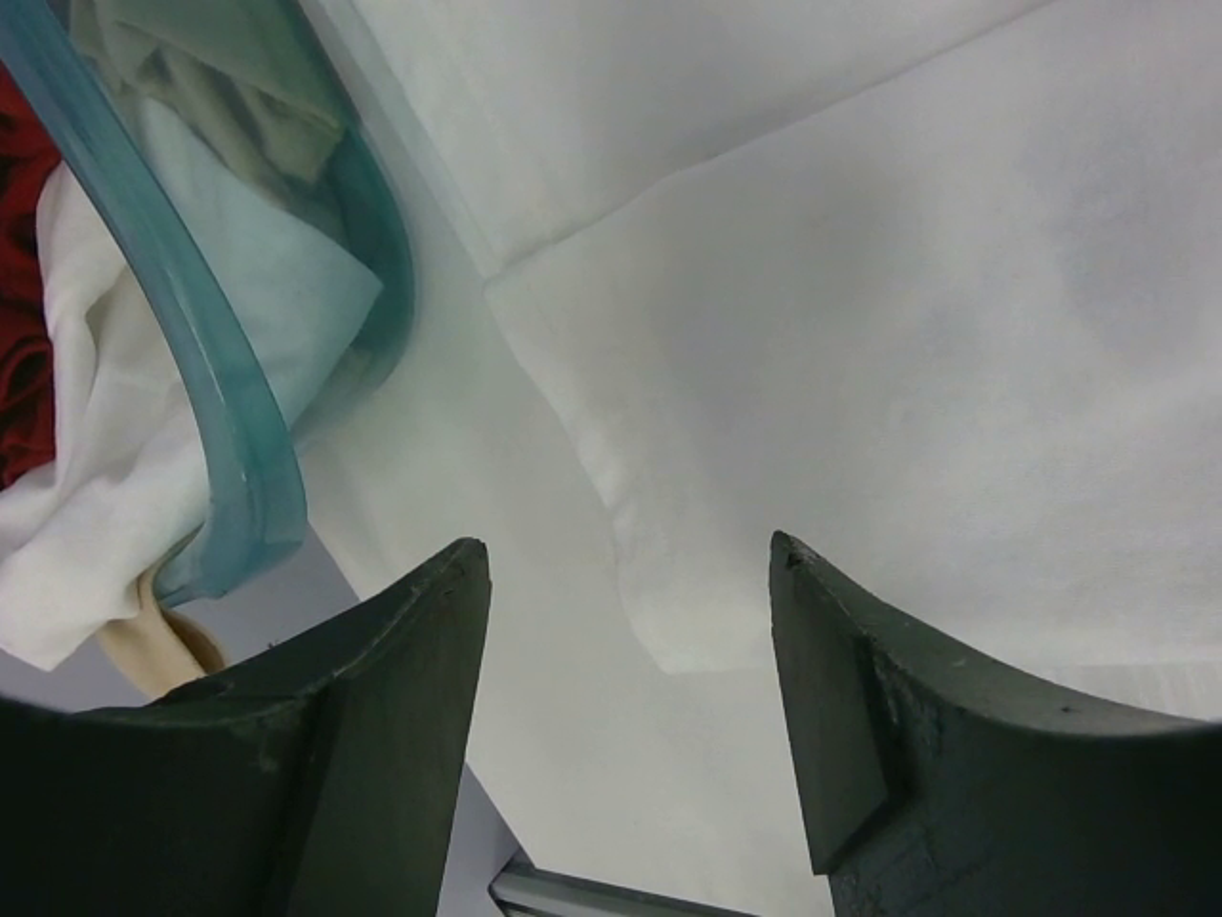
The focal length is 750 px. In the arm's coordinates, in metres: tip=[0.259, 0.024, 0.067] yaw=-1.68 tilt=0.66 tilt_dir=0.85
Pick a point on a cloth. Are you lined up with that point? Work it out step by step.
Cloth: pixel (100, 514)
Going straight down, the gripper lands at: (740, 449)
Gap right in the image ≈ -0.151 m
Gap up in the image ≈ -0.024 m
Image right, in the arm's axes = (cos(yaw), sin(yaw)) = (cos(-1.68), sin(-1.68)) = (-0.109, -0.994)
Image up, in the arm's axes = (-sin(yaw), cos(yaw)) = (0.994, -0.109)
Move = gap right × image right + gap up × image up = -0.151 × (-0.109, -0.994) + (-0.024) × (0.994, -0.109) = (-0.007, 0.153) m
Goal = tip + move = (0.259, 0.024) + (-0.007, 0.153) = (0.252, 0.177) m
Distance to move = √((-0.007)² + 0.153²) = 0.153 m
Lined up (within 0.02 m)? 0.153 ≥ 0.02, so no
